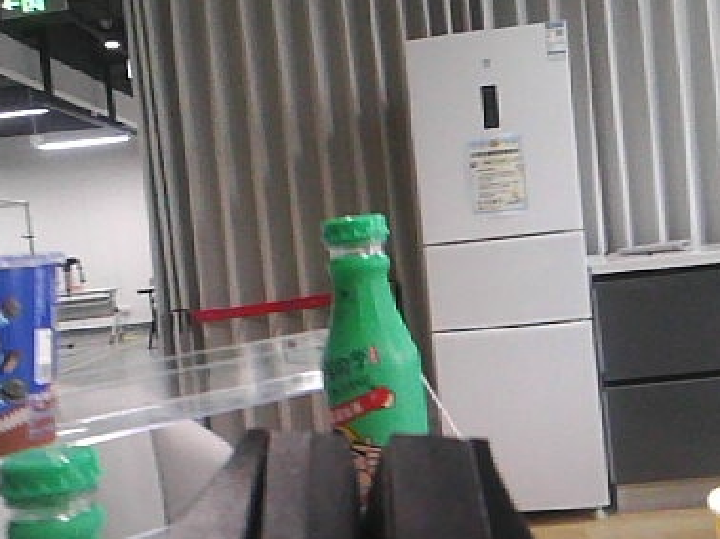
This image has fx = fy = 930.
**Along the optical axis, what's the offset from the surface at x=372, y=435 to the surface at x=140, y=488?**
approx. 98.4 cm

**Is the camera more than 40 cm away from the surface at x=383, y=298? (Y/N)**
Y

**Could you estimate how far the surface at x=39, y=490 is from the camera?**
approx. 39.3 cm

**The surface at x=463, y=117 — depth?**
approx. 369.6 cm

